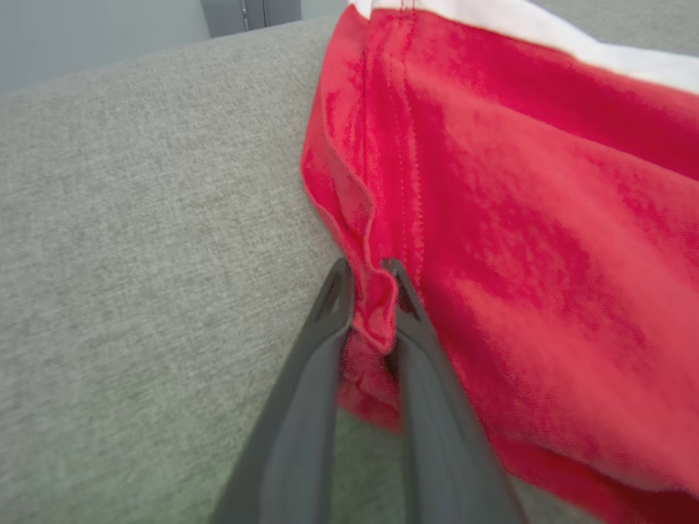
Of the surface at (680, 30) and the surface at (62, 380), which sits deeper in the scene?
a) the surface at (62, 380)
b) the surface at (680, 30)
b
Looking at this photo, what's the depth of the surface at (121, 348)?
a) 9.2 centimeters
b) 5.8 centimeters
a
Depth to the surface at (225, 169), please.
a) 5.4 centimeters
b) 2.5 centimeters
c) 11.9 centimeters
d) 26.0 centimeters
c
Range to the surface at (192, 259)?
a) 10.4 centimeters
b) 5.5 centimeters
c) 2.9 centimeters
d) 19.5 centimeters
a
Estimate how far from the lens the surface at (101, 463) is.
a) 1.1 centimeters
b) 8.1 centimeters
c) 2.1 centimeters
d) 4.2 centimeters
b
What depth would a depth sensor at the camera report for the surface at (270, 238)?
a) 5.0 centimeters
b) 10.9 centimeters
b
What's the 3D distance the surface at (101, 463) to the surface at (680, 30)?
a) 64.5 centimeters
b) 32.0 centimeters
c) 15.9 centimeters
b
